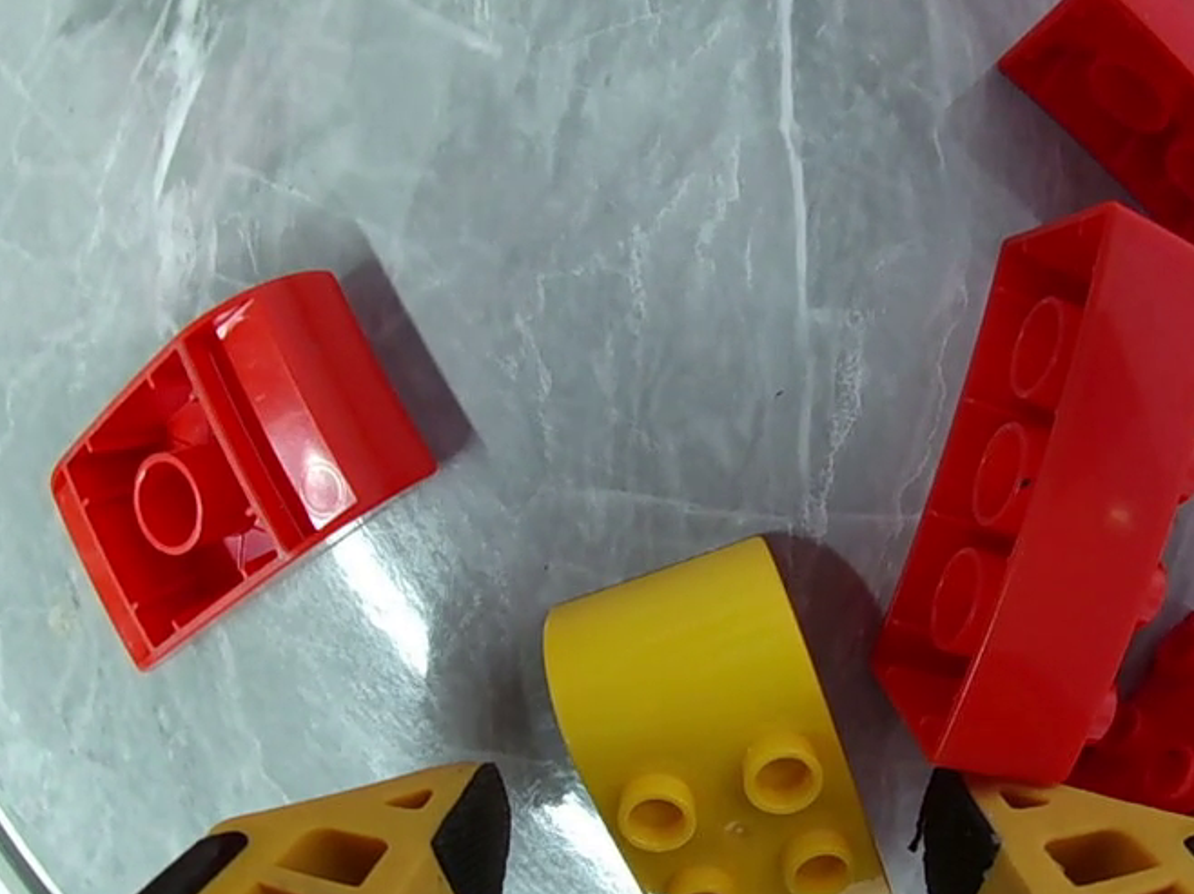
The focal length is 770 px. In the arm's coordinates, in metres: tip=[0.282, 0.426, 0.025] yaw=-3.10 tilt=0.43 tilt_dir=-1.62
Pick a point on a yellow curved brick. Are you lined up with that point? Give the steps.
Yellow curved brick: at (717, 738)
Where the gripper would land: (728, 801)
Offset right in the image ≈ -0.001 m
Offset up in the image ≈ 0.012 m
Image right, in the arm's axes = (cos(yaw), sin(yaw)) = (cos(-3.10), sin(-3.10)) = (-0.999, -0.042)
Image up, in the arm's axes = (-sin(yaw), cos(yaw)) = (0.042, -0.999)
Move = offset right * image right + offset up * image up = -0.001 * (-0.999, -0.042) + 0.012 * (0.042, -0.999) = (0.002, -0.012) m
New position = tip + move = (0.282, 0.426) + (0.002, -0.012) = (0.284, 0.414) m
Distance to move = sqrt(0.002^2 + (-0.012)^2) = 0.012 m
Lined up (within 0.02 m)? 0.012 < 0.02, so yes
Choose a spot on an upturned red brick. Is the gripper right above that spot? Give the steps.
Upturned red brick: at (236, 457)
Where the gripper would land: (728, 801)
Offset right in the image ≈ -0.057 m
Offset up in the image ≈ 0.046 m
Image right, in the arm's axes = (cos(yaw), sin(yaw)) = (cos(-3.10), sin(-3.10)) = (-0.999, -0.042)
Image up, in the arm's axes = (-sin(yaw), cos(yaw)) = (0.042, -0.999)
Move = offset right * image right + offset up * image up = -0.057 * (-0.999, -0.042) + 0.046 * (0.042, -0.999) = (0.059, -0.044) m
New position = tip + move = (0.282, 0.426) + (0.059, -0.044) = (0.341, 0.382) m
Distance to move = sqrt(0.059^2 + (-0.044)^2) = 0.074 m
Lined up (within 0.02 m)? 0.074 >= 0.02, so no
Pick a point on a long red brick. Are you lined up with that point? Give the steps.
Long red brick: at (1053, 485)
Where the gripper would land: (728, 801)
Offset right in the image ≈ 0.033 m
Offset up in the image ≈ 0.043 m
Image right, in the arm's axes = (cos(yaw), sin(yaw)) = (cos(-3.10), sin(-3.10)) = (-0.999, -0.042)
Image up, in the arm's axes = (-sin(yaw), cos(yaw)) = (0.042, -0.999)
Move = offset right * image right + offset up * image up = 0.033 * (-0.999, -0.042) + 0.043 * (0.042, -0.999) = (-0.031, -0.044) m
New position = tip + move = (0.282, 0.426) + (-0.031, -0.044) = (0.251, 0.382) m
Distance to move = sqrt((-0.031)^2 + (-0.044)^2) = 0.054 m
Lined up (within 0.02 m)? 0.054 >= 0.02, so no
